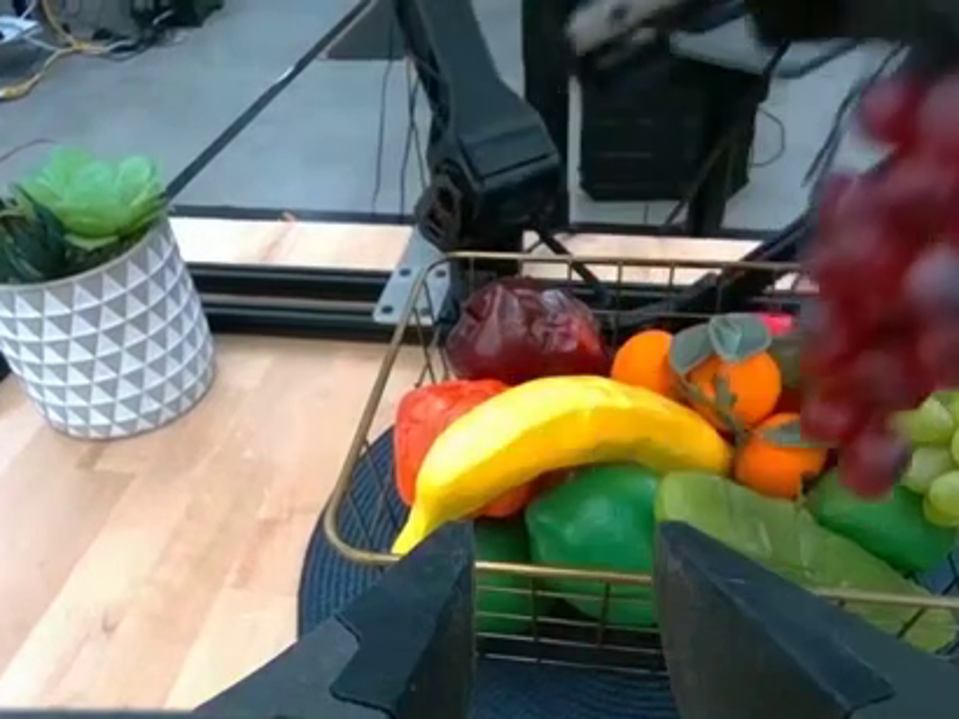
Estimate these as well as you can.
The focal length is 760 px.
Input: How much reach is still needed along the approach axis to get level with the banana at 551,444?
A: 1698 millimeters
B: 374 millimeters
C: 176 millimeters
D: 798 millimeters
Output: C: 176 millimeters
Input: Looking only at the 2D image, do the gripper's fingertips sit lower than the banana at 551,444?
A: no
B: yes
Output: B: yes
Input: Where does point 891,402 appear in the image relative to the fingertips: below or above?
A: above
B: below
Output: A: above
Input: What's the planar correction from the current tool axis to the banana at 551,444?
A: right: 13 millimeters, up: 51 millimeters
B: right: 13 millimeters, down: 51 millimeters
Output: B: right: 13 millimeters, down: 51 millimeters
